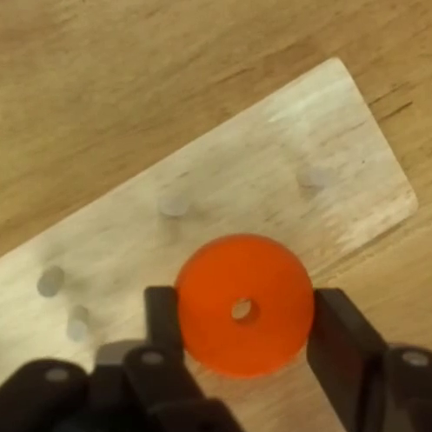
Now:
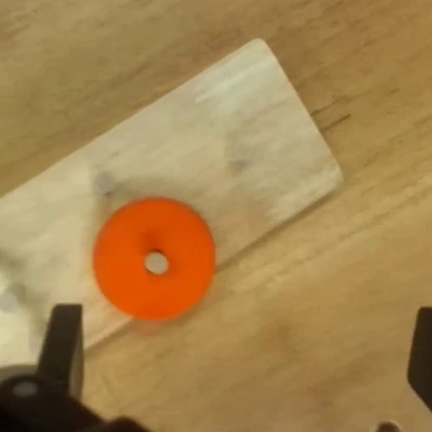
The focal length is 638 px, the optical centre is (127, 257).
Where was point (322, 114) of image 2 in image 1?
[381, 102]
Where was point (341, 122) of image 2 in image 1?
[401, 111]
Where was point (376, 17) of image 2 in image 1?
out of view
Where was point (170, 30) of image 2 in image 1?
[224, 18]
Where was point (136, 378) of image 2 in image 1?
hidden
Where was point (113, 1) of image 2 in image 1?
out of view
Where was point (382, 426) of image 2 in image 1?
out of view
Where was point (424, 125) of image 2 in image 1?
out of view
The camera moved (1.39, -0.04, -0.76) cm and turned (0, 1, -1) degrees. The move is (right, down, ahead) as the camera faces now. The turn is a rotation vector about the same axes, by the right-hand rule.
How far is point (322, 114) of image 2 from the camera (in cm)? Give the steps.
Same point in image 1: (381, 102)
Lens distortion: small
Corrected for the turn = (381, 102) rotated by (0, -1, 1) degrees = (371, 107)
Parallax in x = 371 - 322 = 49 px
Pixels from centre = 371 - 127 = 244 px
Depth = (focal length × move right - pixels from centre × move ahead) / parallax = (638 × 1.39 - 244 × (-0.76)) / 49 = (886.82 - (-185.44)) / 49 = 1072.26 / 49 = 21.9 cm
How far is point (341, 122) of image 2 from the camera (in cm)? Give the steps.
Same point in image 1: (401, 111)
Lens distortion: small
Corrected for the turn = (401, 111) rotated by (0, -1, 1) degrees = (390, 117)
Parallax in x = 390 - 341 = 49 px
Pixels from centre = 390 - 127 = 263 px
Depth = (focal length × move right - pixels from centre × move ahead) / parallax = (638 × 1.39 - 263 × (-0.76)) / 49 = (886.82 - (-199.88)) / 49 = 1086.7 / 49 = 22.2 cm
